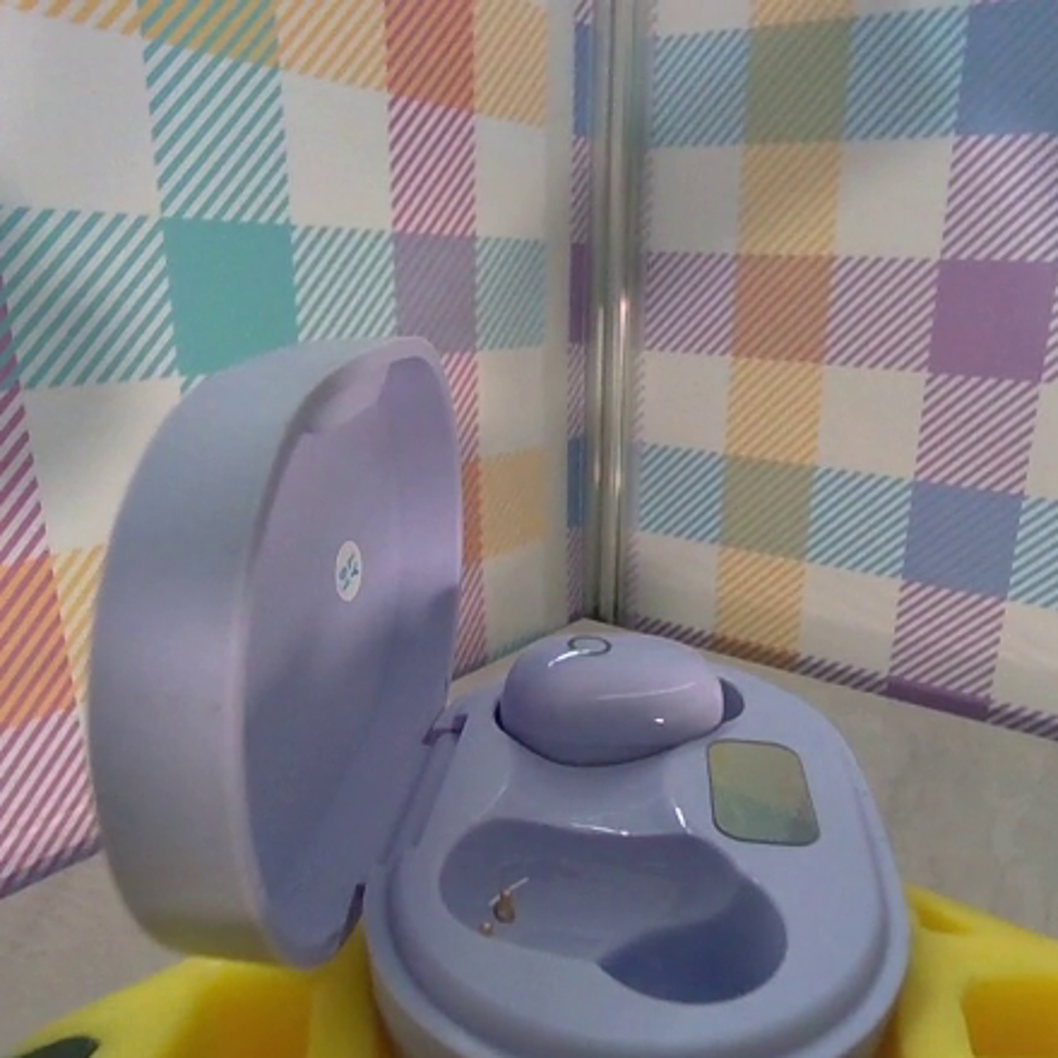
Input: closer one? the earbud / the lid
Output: It's the lid.
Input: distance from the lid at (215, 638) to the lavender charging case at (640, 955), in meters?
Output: That's roughly 0.039 m.
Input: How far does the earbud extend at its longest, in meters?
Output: About 0.021 m.
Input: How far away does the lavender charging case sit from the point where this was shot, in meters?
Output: Estimated at 0.068 m.
